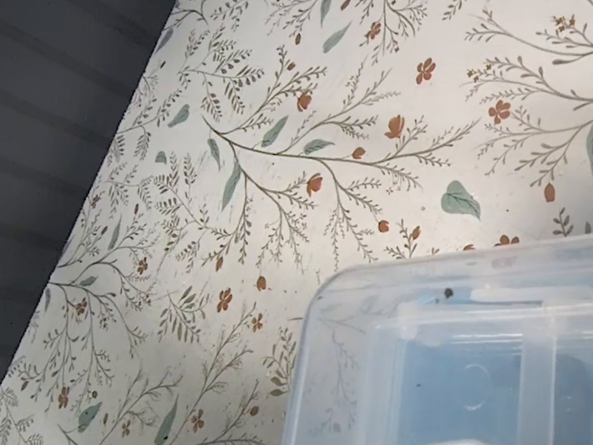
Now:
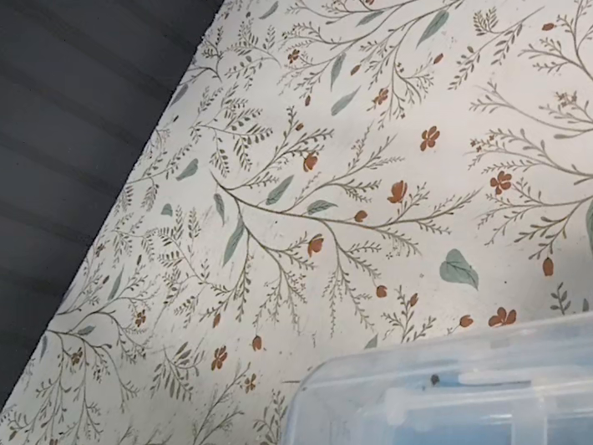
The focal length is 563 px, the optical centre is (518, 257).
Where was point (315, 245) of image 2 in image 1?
[314, 184]
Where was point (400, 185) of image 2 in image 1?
[397, 119]
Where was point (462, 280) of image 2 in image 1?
[464, 211]
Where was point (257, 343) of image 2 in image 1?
[261, 283]
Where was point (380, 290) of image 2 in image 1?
[382, 225]
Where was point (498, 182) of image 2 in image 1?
[496, 112]
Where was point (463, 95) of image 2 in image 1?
[457, 25]
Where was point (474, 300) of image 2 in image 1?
[477, 230]
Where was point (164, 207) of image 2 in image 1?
[158, 155]
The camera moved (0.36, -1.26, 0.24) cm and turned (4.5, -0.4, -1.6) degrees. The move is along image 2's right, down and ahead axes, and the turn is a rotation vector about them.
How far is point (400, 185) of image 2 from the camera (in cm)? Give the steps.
In image 1: (397, 119)
Lens distortion: small, but non-square pixels can throw off triangulation
Depth by eye ≈ 37.5 cm
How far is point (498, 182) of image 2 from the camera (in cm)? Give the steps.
In image 1: (496, 112)
Lens distortion: small, but non-square pixels can throw off triangulation
Depth by eye ≈ 33.3 cm
